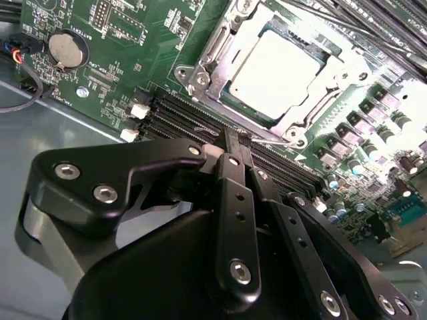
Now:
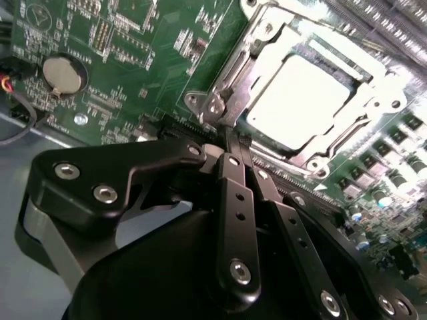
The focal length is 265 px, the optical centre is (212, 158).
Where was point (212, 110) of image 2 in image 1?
[199, 82]
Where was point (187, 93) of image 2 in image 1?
[177, 67]
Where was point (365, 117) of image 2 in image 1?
[337, 88]
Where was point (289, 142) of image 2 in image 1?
[269, 112]
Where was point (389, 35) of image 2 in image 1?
[354, 11]
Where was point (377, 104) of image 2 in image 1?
[346, 76]
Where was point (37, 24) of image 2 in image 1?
[44, 3]
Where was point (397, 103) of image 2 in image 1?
[365, 74]
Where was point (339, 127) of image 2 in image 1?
[314, 98]
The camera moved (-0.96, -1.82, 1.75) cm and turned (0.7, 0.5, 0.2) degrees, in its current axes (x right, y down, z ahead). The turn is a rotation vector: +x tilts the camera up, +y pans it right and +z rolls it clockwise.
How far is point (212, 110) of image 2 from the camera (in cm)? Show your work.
Same point in image 1: (199, 82)
Lens distortion: small
With the camera's turn undone = (199, 82) rotated by (-0.7, -0.5, -0.2) degrees = (196, 86)
Disparity in y = 86 - 110 = -24 px
Pixels from centre = 86 - 158 = -72 px
Depth = (focal length * move down - pixels from centre * move ahead) / disparity = (265 * (-1.82) - (-72) * 1.75) / (-24) = (-482.3 - (-126)) / (-24) = -356.3 / (-24) = 14.8 cm
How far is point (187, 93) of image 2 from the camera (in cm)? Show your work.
Same point in image 1: (177, 67)
Lens distortion: small
With the camera's turn undone = (177, 67) rotated by (-0.7, -0.5, -0.2) degrees = (174, 71)
Disparity in y = 71 - 93 = -22 px
Pixels from centre = 71 - 158 = -87 px
Depth = (focal length * move down - pixels from centre * move ahead) / disparity = (265 * (-1.82) - (-87) * 1.75) / (-22) = (-482.3 - (-152.25)) / (-22) = -330.05 / (-22) = 15.0 cm
